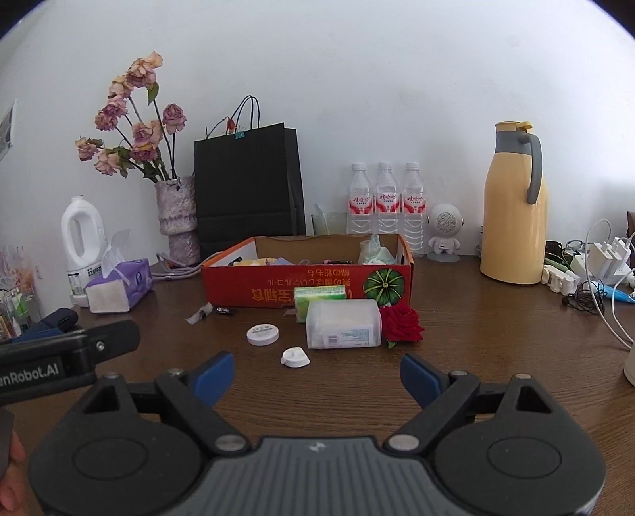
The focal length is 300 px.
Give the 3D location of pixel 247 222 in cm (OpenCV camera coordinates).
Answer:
(-16.5, -14.9, 66.3)

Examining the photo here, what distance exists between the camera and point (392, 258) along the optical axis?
55.9 centimetres

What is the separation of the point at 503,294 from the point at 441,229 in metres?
0.237

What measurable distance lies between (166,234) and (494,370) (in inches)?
30.44

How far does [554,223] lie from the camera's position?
607 millimetres

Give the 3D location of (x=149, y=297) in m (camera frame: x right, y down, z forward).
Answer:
(-0.345, 0.023, 0.534)

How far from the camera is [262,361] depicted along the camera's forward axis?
32.2 cm

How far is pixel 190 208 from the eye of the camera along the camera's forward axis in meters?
0.699

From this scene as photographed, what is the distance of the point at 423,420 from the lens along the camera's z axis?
6.4 centimetres

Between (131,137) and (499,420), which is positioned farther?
(131,137)

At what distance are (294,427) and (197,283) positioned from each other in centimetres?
46.0

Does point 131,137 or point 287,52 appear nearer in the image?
point 287,52

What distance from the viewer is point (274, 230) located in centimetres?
65.5

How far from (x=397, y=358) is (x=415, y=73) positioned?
66.9 centimetres

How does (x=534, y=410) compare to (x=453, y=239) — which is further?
(x=453, y=239)

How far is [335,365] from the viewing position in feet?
1.009

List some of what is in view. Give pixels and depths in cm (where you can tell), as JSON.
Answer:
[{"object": "round white disc", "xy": [262, 334], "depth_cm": 36.3}, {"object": "yellow jug", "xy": [513, 222], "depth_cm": 44.8}, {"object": "red cardboard box", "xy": [305, 283]}, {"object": "small white cap", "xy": [294, 357], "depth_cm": 31.1}, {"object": "translucent plastic container", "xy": [343, 323], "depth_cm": 32.3}, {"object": "battery", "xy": [224, 311], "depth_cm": 44.1}]

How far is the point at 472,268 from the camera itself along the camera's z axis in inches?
23.18
